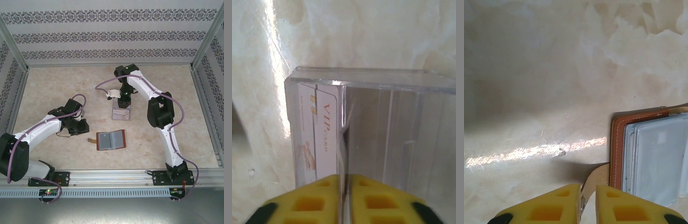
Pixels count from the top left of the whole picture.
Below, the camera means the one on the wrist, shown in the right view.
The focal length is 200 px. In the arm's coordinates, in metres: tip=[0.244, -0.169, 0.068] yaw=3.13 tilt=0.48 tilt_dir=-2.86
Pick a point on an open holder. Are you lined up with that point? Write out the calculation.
Open holder: pixel (616, 145)
Where the gripper would land: (553, 146)
Error right in the image ≈ 0.050 m
Error up in the image ≈ -0.007 m
Image right, in the arm's axes = (cos(yaw), sin(yaw)) = (cos(3.13), sin(3.13)) = (-1.000, 0.012)
Image up, in the arm's axes = (-sin(yaw), cos(yaw)) = (-0.012, -1.000)
Move = error right × image right + error up × image up = 0.050 × (-1.000, 0.012) + (-0.007) × (-0.012, -1.000) = (-0.050, 0.008) m
Goal = tip + move = (0.244, -0.169) + (-0.050, 0.008) = (0.194, -0.161) m
Length of the move = √((-0.050)² + 0.008²) = 0.051 m
Lined up (within 0.02 m)? 0.051 ≥ 0.02, so no
